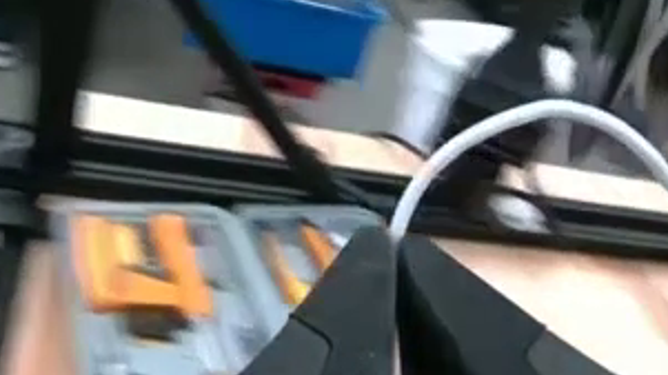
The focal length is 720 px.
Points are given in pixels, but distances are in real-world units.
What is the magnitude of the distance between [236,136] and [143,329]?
0.940ft

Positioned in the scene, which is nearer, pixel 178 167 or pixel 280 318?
pixel 280 318

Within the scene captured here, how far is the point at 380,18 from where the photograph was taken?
1956 millimetres

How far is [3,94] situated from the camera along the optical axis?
2.07 meters

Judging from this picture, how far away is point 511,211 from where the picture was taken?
67.1cm

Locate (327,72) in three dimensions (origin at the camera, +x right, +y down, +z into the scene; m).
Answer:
(-0.020, -0.327, 2.003)

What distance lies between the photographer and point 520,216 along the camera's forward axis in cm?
67.1

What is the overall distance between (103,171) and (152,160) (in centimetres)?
4.8

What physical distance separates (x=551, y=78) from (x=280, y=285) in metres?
0.28

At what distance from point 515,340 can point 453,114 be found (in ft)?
1.78

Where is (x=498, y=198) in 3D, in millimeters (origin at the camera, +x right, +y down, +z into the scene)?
(149, 9, 657)

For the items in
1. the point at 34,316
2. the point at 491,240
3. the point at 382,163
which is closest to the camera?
the point at 34,316

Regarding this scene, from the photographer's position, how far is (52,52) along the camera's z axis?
477 millimetres

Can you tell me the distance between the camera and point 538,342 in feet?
0.24

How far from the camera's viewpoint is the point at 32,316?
17.03 inches

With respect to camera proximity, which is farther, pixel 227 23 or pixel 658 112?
pixel 227 23

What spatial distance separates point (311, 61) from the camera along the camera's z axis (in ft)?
6.50

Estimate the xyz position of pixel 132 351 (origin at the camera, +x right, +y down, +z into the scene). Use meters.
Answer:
(-0.113, 0.091, 0.406)

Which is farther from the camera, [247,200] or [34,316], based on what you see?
[247,200]

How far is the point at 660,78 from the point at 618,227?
0.62 metres

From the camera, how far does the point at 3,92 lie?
2.08 meters

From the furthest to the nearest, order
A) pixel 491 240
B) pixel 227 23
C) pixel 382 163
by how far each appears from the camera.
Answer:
pixel 227 23, pixel 382 163, pixel 491 240

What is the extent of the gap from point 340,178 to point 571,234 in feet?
0.79
